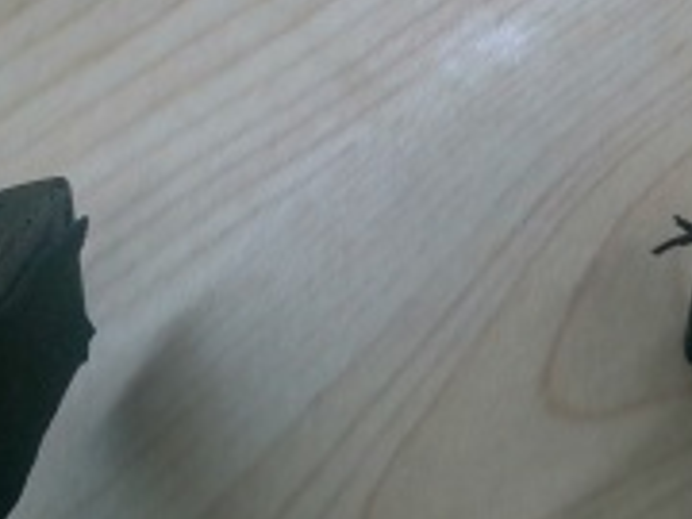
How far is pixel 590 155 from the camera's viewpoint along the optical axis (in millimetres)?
115

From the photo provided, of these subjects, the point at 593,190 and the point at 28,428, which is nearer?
the point at 28,428

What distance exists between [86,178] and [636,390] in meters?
0.081

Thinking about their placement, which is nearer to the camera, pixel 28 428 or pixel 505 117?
pixel 28 428

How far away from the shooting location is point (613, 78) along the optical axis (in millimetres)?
118

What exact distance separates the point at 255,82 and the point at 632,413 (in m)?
0.070

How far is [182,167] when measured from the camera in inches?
4.75

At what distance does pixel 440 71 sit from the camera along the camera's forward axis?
12.2 centimetres

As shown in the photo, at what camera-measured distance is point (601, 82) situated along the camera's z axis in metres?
0.118

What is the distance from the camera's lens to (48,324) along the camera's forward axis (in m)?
0.086

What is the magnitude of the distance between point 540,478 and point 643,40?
0.064m

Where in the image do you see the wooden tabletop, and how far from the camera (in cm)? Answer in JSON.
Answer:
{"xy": [324, 21], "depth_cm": 12.7}

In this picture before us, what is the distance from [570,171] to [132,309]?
0.063 metres

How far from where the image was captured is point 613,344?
0.347 feet

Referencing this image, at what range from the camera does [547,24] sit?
12.3cm

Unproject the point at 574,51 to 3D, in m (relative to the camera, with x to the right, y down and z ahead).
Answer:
(0.033, -0.030, 0.121)

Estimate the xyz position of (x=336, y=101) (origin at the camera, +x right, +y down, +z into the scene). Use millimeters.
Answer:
(-1, -23, 122)

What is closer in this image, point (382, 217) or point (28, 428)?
point (28, 428)
